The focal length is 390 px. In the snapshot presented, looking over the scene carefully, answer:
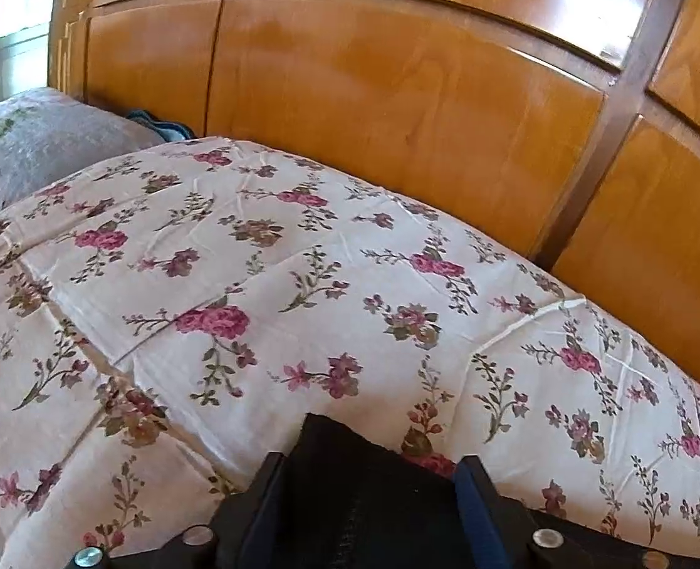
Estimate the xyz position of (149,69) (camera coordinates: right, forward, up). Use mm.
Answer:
(-259, 401, 294)

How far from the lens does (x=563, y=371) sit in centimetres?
16.9

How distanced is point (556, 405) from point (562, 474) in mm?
36

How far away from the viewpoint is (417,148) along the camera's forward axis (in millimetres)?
295

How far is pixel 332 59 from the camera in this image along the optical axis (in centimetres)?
29.4

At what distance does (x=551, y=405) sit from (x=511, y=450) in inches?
1.47

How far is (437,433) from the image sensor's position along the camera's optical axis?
0.128m

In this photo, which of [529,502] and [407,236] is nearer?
[529,502]

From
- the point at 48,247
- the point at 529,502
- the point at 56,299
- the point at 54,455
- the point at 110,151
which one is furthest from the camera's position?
the point at 110,151

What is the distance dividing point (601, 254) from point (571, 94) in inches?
4.80

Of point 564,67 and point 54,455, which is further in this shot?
point 564,67

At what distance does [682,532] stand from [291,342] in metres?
0.205

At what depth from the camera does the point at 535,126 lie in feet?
0.792

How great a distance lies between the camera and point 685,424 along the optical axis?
0.160 m

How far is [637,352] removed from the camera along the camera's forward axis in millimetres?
203

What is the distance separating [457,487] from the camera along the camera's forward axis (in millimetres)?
105

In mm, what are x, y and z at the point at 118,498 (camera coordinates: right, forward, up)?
(-69, 85, -57)

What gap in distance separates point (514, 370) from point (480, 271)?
73mm

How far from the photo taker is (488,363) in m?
0.160

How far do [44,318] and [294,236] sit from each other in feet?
0.425

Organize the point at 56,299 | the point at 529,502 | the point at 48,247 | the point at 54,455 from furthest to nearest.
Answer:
1. the point at 48,247
2. the point at 56,299
3. the point at 529,502
4. the point at 54,455

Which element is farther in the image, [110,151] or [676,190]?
[110,151]

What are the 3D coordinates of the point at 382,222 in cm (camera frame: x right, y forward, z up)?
(1.9, 23.4, 3.8)
